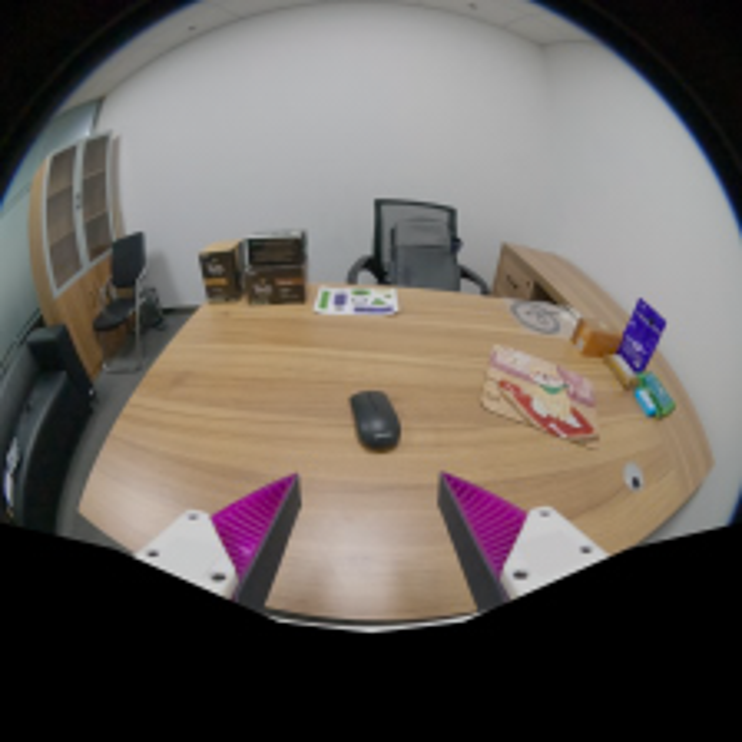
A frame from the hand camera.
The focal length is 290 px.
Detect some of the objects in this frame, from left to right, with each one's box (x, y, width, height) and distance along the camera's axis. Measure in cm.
brown and black box: [199, 238, 43, 63]; 59.9 cm
brown and black box: [242, 229, 63, 76]; 61.2 cm
black office chair: [348, 199, 142, 96]; 122.5 cm
black computer mouse: [351, 391, 50, 59]; 38.9 cm
illustrated placemat: [480, 344, 120, 103]; 46.9 cm
orange cardboard box: [573, 318, 50, 40]; 56.1 cm

